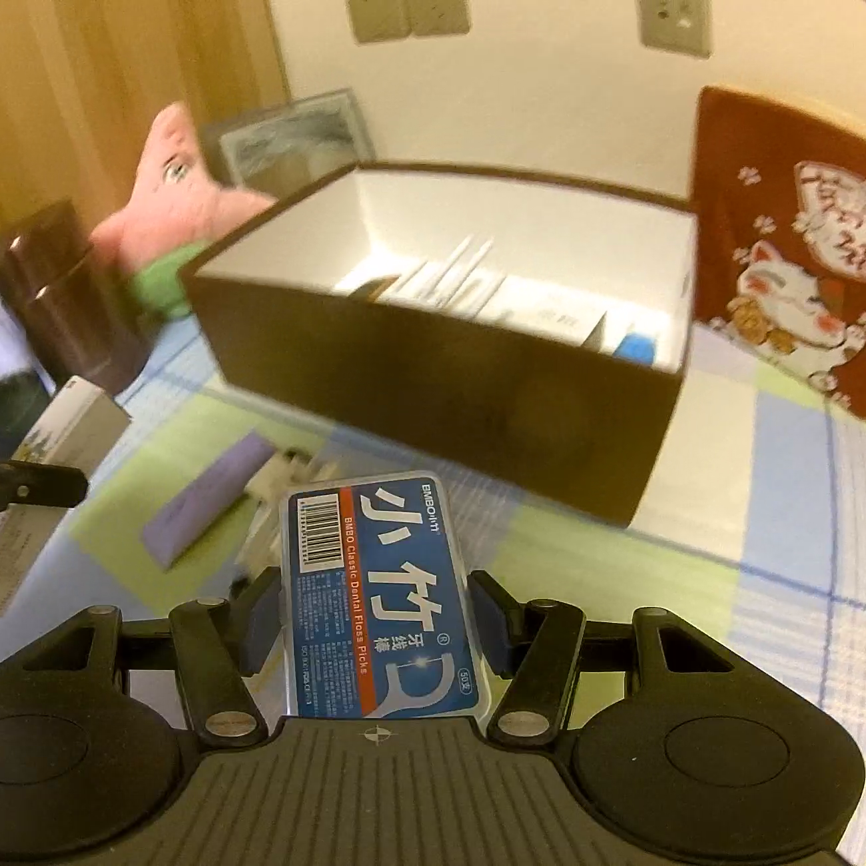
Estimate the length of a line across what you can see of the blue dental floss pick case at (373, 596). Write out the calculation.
Actual span ≈ 4.6 cm
Endpoints: (284, 601), (465, 592)
Span in pixels = √((465 - 284)² + (601 - 592)²) = 181 px
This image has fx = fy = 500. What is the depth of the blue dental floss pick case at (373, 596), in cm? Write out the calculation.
Depth = focal length × actual span / span in pixels = 500 × 4.6 / 181 = 12.7 cm
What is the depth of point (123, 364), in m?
0.441
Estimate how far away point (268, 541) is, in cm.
28.1
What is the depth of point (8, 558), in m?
0.184
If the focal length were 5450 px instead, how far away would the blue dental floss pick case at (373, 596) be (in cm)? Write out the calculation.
Depth = focal length × actual span / span in pixels = 5450 × 4.6 / 181 = 138.5 cm
